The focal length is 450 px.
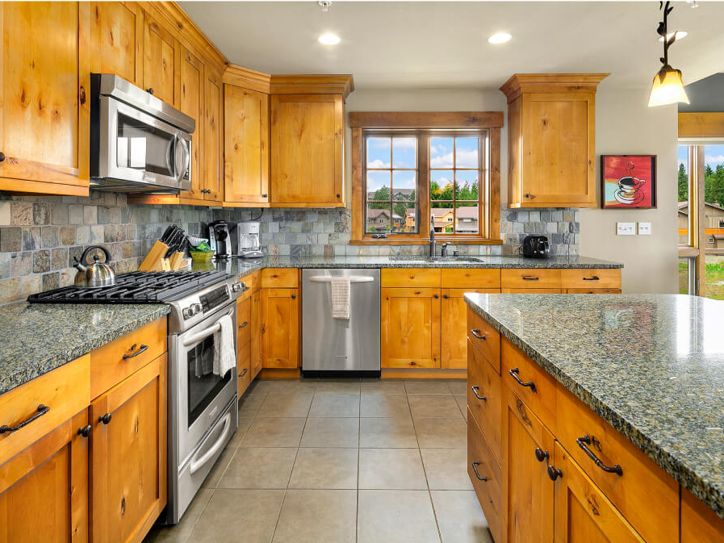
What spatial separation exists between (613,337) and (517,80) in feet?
9.80

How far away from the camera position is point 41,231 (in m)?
1.91

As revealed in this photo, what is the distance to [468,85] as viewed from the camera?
12.7 ft

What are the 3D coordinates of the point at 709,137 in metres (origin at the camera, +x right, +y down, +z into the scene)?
(3.22, -1.24, 4.14)

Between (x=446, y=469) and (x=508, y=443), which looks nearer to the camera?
(x=508, y=443)

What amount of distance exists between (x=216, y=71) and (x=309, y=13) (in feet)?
3.36

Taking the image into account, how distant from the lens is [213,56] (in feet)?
10.2

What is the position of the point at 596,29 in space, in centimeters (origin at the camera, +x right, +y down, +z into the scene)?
(146, -151, 278)

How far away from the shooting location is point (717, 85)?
162 inches

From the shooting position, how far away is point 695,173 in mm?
4297

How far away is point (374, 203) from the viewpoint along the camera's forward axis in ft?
13.6

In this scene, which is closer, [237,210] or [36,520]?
[36,520]

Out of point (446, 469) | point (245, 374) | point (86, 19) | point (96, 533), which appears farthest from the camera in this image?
point (245, 374)

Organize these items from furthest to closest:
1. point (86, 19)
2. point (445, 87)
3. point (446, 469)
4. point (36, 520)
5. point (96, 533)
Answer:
point (445, 87)
point (446, 469)
point (86, 19)
point (96, 533)
point (36, 520)

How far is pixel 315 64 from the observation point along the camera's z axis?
3.36 meters

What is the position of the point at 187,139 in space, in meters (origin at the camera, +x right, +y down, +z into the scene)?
(-0.97, -0.74, 2.50)

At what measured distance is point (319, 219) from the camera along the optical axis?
406 centimetres

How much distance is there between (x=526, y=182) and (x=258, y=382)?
2689 mm

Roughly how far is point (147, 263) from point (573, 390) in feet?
8.11

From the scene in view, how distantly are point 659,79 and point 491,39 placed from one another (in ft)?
4.51

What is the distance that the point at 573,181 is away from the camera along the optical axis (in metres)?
3.68

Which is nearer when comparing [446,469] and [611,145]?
[446,469]

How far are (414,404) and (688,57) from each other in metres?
3.20
